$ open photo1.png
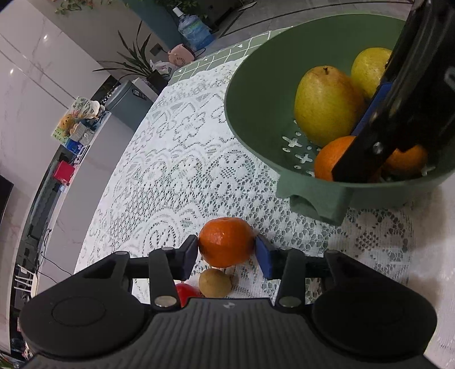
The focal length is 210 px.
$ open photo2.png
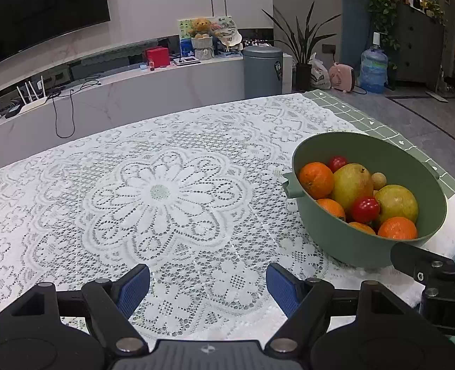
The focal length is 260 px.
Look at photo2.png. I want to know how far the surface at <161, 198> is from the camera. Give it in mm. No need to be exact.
Approximately 362 millimeters.

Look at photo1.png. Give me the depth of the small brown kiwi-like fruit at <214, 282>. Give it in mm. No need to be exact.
153 millimeters from the camera.

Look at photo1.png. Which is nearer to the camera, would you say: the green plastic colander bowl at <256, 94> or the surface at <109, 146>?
The nearer one is the green plastic colander bowl at <256, 94>.

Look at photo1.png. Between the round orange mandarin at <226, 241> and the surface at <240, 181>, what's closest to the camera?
The round orange mandarin at <226, 241>, it seems.

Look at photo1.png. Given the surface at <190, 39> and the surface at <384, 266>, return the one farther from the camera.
It's the surface at <190, 39>.

